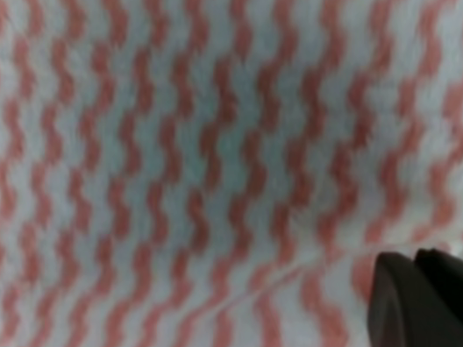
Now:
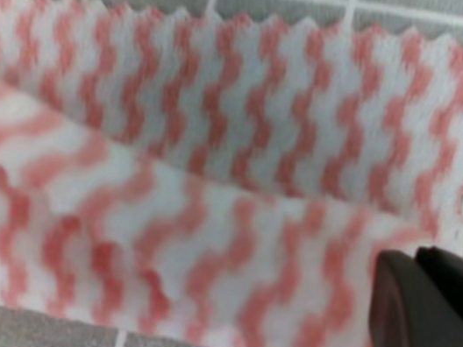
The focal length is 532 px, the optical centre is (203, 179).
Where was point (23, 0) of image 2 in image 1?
out of view
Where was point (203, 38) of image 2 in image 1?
out of view
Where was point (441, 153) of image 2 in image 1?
out of view
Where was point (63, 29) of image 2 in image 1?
out of view
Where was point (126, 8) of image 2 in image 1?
out of view
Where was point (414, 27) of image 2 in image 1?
out of view
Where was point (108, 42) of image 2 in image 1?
out of view
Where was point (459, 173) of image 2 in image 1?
out of view
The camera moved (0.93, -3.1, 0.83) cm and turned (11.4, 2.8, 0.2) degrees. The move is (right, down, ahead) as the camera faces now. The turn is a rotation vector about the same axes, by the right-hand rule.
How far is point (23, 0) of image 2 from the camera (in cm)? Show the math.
Match in image 1: out of view, so can't triangulate
Estimated depth ≈ 18.6 cm
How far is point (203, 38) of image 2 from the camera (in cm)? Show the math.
Match in image 1: out of view, so can't triangulate
Estimated depth ≈ 17.4 cm
